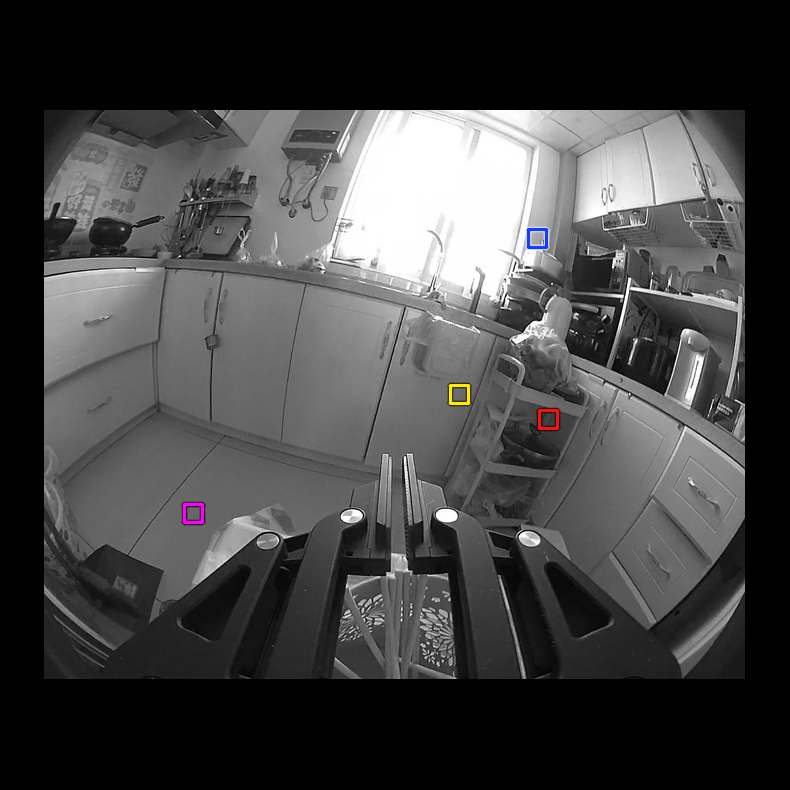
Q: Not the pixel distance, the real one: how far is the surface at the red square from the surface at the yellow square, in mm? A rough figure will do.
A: Approx. 440 millimetres.
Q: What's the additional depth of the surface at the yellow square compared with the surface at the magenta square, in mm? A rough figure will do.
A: Approx. 387 millimetres.
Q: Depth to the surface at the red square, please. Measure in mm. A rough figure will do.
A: Approx. 1055 millimetres.
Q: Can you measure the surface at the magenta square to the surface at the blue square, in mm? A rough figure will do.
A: Approx. 2216 millimetres.
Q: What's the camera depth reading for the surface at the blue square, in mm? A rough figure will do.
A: Approx. 1313 millimetres.
